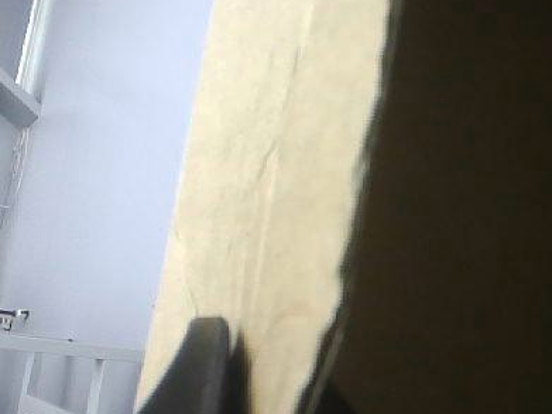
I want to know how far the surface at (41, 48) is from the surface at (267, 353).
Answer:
11.1 feet.
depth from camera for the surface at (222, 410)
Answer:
0.3 feet.
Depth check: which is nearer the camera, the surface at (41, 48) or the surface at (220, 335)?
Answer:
The surface at (220, 335).
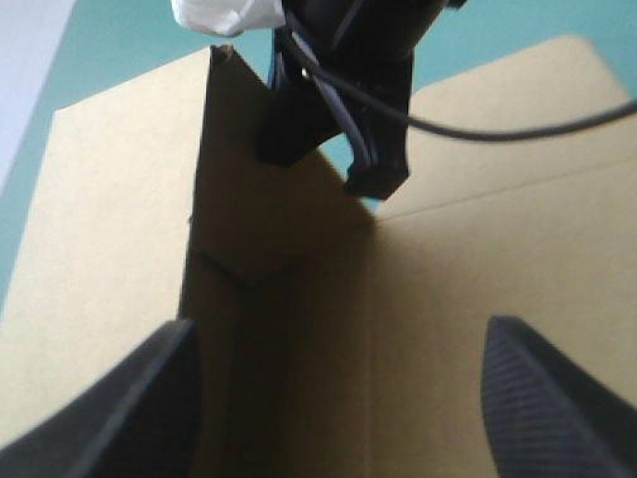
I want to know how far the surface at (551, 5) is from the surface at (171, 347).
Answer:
1.3 feet.
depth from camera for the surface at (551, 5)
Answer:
1.3 feet.
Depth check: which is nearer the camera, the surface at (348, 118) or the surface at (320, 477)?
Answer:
The surface at (348, 118).
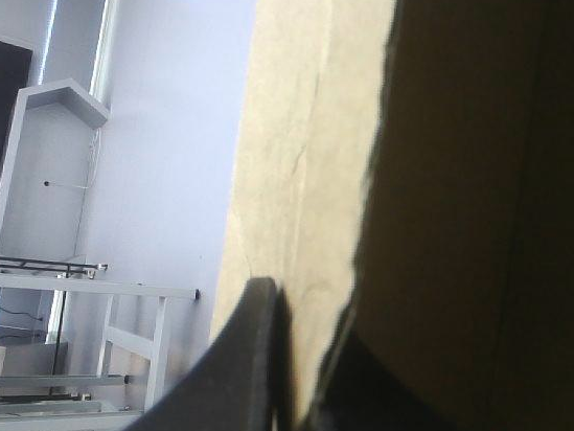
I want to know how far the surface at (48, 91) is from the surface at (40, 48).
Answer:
1.2 feet.
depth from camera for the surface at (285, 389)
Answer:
0.3 feet.
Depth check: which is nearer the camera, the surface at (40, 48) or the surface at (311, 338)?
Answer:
The surface at (311, 338).
